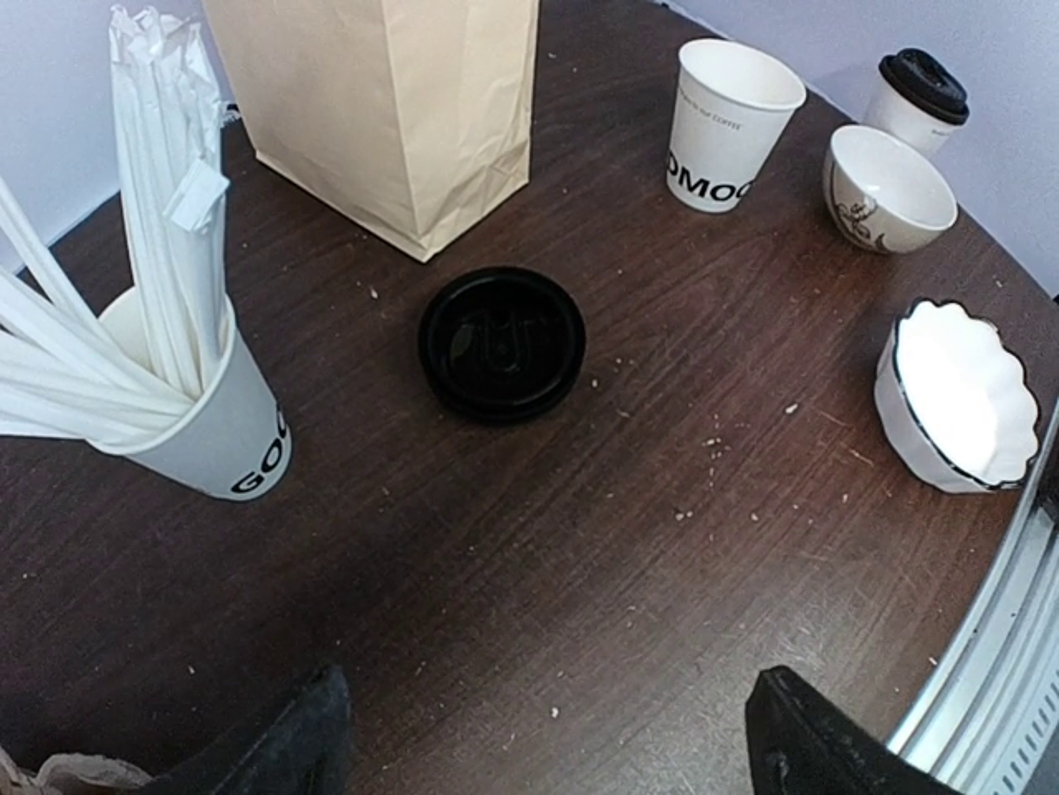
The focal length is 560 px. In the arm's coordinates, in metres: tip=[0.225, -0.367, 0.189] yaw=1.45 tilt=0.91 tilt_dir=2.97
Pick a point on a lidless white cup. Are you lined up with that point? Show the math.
Lidless white cup: pixel (725, 115)
Spot straight below the gripper: (525, 690)
Error right in the image ≈ 0.113 m
Error up in the image ≈ 0.310 m
Image right, in the arm's axes = (cos(yaw), sin(yaw)) = (cos(1.45), sin(1.45)) = (0.121, 0.993)
Image up, in the arm's axes = (-sin(yaw), cos(yaw)) = (-0.993, 0.121)
Move = error right × image right + error up × image up = 0.113 × (0.121, 0.993) + 0.310 × (-0.993, 0.121) = (-0.294, 0.150) m
Target = tip + move = (0.225, -0.367) + (-0.294, 0.150) = (-0.069, -0.217) m
Distance to move = √((-0.294)² + 0.150²) = 0.330 m
Lined up (within 0.02 m)? 0.330 ≥ 0.02, so no
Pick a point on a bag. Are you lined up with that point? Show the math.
Bag: pixel (391, 106)
Spot straight below the gripper: (525, 690)
Error right in the image ≈ -0.076 m
Error up in the image ≈ 0.248 m
Image right, in the arm's axes = (cos(yaw), sin(yaw)) = (cos(1.45), sin(1.45)) = (0.121, 0.993)
Image up, in the arm's axes = (-sin(yaw), cos(yaw)) = (-0.993, 0.121)
Move = error right × image right + error up × image up = -0.076 × (0.121, 0.993) + 0.248 × (-0.993, 0.121) = (-0.255, -0.045) m
Target = tip + move = (0.225, -0.367) + (-0.255, -0.045) = (-0.030, -0.412) m
Distance to move = √((-0.255)² + (-0.045)²) = 0.259 m
Lined up (within 0.02 m)? 0.259 ≥ 0.02, so no
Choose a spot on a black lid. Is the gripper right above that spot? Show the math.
Black lid: pixel (502, 335)
Spot straight below the gripper: (525, 690)
Error right in the image ≈ -0.018 m
Error up in the image ≈ 0.186 m
Image right, in the arm's axes = (cos(yaw), sin(yaw)) = (cos(1.45), sin(1.45)) = (0.121, 0.993)
Image up, in the arm's axes = (-sin(yaw), cos(yaw)) = (-0.993, 0.121)
Move = error right × image right + error up × image up = -0.018 × (0.121, 0.993) + 0.186 × (-0.993, 0.121) = (-0.187, 0.005) m
Target = tip + move = (0.225, -0.367) + (-0.187, 0.005) = (0.038, -0.362) m
Distance to move = √((-0.187)² + 0.005²) = 0.187 m
Lined up (within 0.02 m)? 0.187 ≥ 0.02, so no
